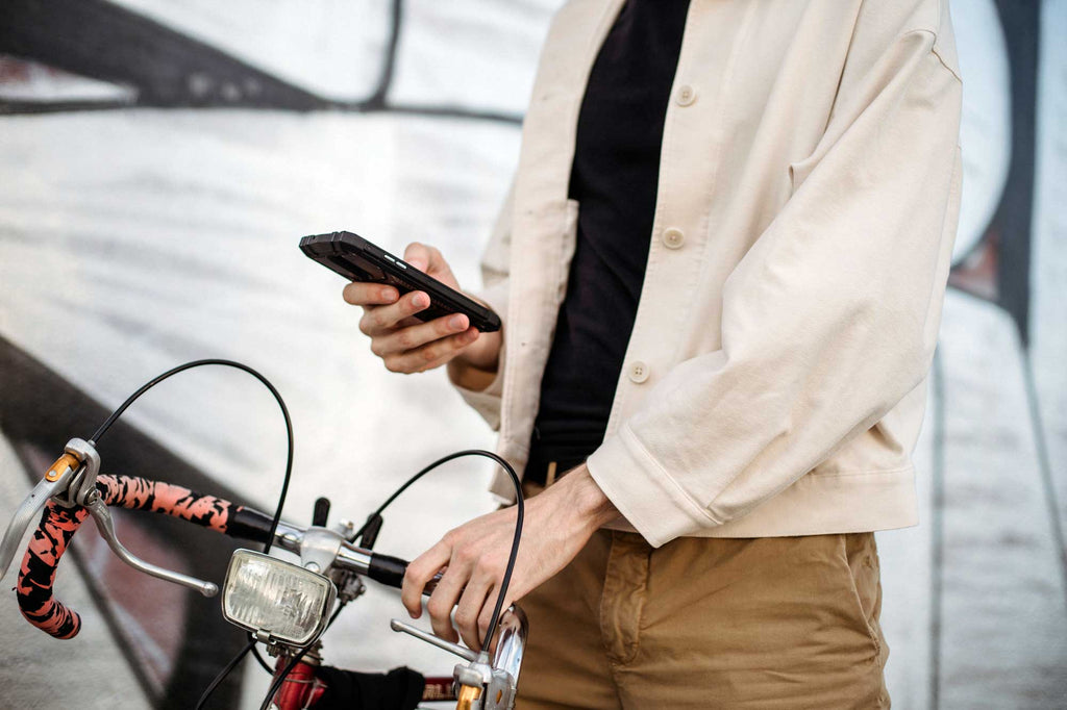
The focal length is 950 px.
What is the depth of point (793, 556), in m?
0.75
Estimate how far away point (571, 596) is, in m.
0.88
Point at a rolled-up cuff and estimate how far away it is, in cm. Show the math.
Location: (645, 490)
Edge pixels: (600, 447), (692, 533)
Apparent size = sqrt((692 - 600)^2 + (533 - 447)^2) = 126 px
True size ≈ 9.0 cm
Distance from the camera = focal length * true size / apparent size = 950 * 9.0 / 126 = 67.9 cm
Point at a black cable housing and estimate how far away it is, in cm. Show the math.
Location: (228, 364)
Edge pixels: (147, 382), (291, 464)
Apparent size = sqrt((291 - 147)^2 + (464 - 382)^2) = 166 px
True size ≈ 12.1 cm
Distance from the camera = focal length * true size / apparent size = 950 * 12.1 / 166 = 69.2 cm
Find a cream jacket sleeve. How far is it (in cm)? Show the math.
Location: (810, 311)
Edge pixels: (665, 541), (954, 77)
Apparent size = sqrt((954 - 665)^2 + (541 - 77)^2) = 547 px
True size ≈ 39.2 cm
Distance from the camera = focal length * true size / apparent size = 950 * 39.2 / 547 = 68.1 cm
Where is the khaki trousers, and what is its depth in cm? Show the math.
Location: (709, 626)
Edge pixels: (529, 635), (878, 613)
Apparent size = sqrt((878 - 529)^2 + (635 - 613)^2) = 350 px
True size ≈ 28.0 cm
Distance from the camera = focal length * true size / apparent size = 950 * 28.0 / 350 = 76.0 cm
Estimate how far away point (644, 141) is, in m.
0.88
